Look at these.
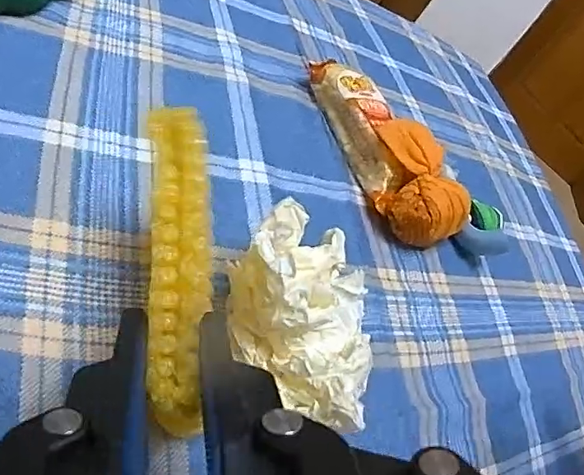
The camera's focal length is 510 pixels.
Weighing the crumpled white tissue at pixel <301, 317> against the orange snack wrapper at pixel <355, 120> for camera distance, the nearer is the crumpled white tissue.
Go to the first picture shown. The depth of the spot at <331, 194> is 9.7 inches.
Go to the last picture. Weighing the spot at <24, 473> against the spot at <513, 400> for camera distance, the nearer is the spot at <24, 473>.
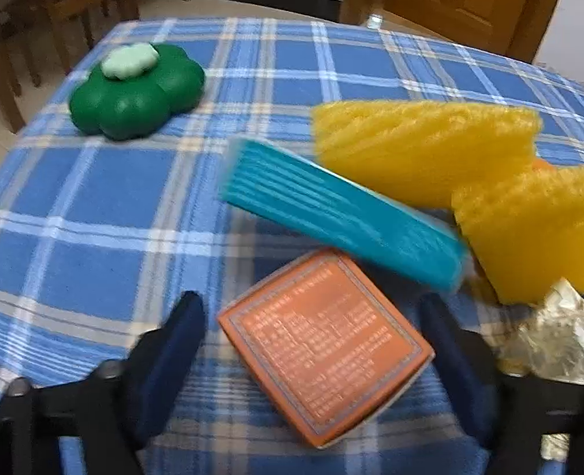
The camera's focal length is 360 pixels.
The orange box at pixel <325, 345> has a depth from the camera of 3.6 inches.
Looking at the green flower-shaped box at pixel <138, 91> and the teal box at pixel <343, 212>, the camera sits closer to the teal box.
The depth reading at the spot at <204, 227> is 6.5 inches.
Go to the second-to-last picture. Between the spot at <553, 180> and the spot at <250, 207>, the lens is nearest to the spot at <250, 207>.
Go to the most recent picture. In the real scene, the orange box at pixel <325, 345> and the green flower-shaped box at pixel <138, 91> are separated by 7.0 inches, point to point.
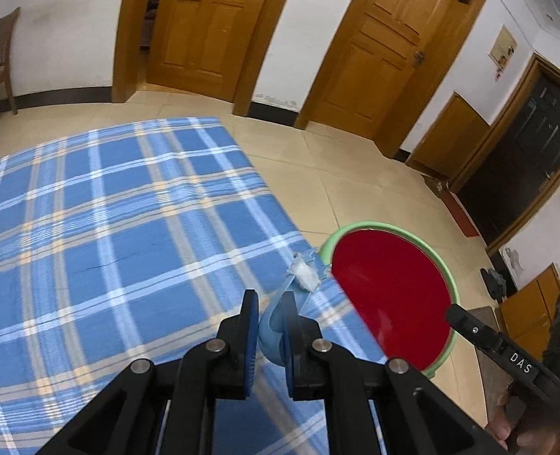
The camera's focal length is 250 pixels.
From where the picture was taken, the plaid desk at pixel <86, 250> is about 6.3 inches away.
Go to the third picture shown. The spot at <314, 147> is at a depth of 63.0 inches.
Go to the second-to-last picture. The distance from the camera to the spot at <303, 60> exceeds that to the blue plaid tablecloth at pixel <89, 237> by 4.0 inches.
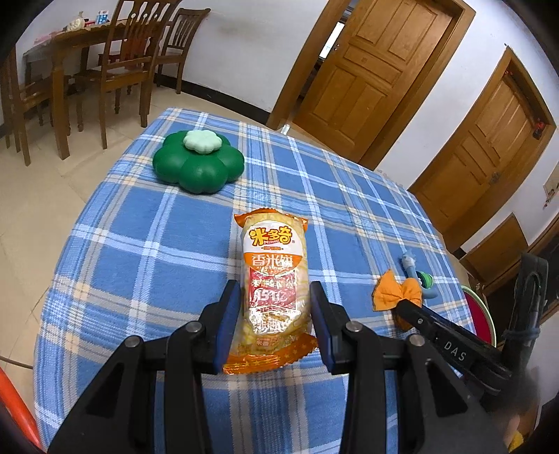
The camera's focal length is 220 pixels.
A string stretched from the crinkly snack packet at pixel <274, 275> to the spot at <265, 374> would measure 2.7 inches.
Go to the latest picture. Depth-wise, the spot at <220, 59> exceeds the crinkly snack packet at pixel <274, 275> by 49.1 inches.
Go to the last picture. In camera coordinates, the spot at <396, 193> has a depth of 15.5 inches.
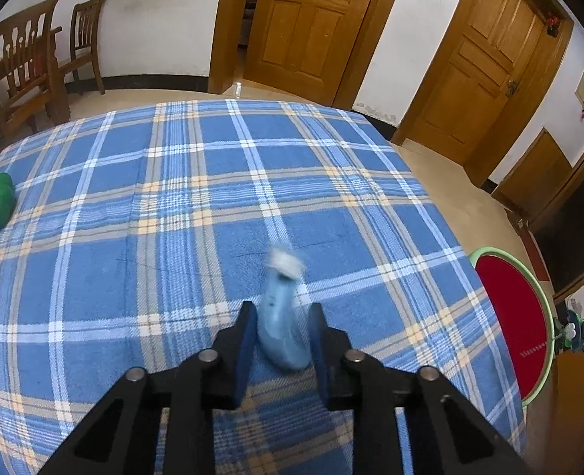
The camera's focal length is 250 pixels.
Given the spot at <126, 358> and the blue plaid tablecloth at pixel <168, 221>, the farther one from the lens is the blue plaid tablecloth at pixel <168, 221>.
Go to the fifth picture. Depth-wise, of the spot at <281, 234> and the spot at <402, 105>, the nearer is the spot at <281, 234>.
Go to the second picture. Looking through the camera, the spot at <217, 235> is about 6.4 inches away.
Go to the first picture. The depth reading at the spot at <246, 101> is 9.8 inches.
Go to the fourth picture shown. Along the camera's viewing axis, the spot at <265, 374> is 4.6 inches out.
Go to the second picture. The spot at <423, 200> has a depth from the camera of 4.9 inches.
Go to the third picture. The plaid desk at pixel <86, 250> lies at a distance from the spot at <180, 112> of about 59.5 inches.
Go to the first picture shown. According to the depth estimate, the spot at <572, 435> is 10.1 inches from the camera.
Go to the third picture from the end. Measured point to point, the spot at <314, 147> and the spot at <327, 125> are 20.6 inches apart.
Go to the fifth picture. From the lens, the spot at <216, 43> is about 45.0 inches away.
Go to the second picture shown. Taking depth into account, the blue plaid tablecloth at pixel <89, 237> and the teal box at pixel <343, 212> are 5.0 inches apart.
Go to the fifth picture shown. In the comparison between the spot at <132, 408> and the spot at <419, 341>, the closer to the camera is the spot at <132, 408>.
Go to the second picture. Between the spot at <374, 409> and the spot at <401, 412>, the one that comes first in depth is the spot at <374, 409>.
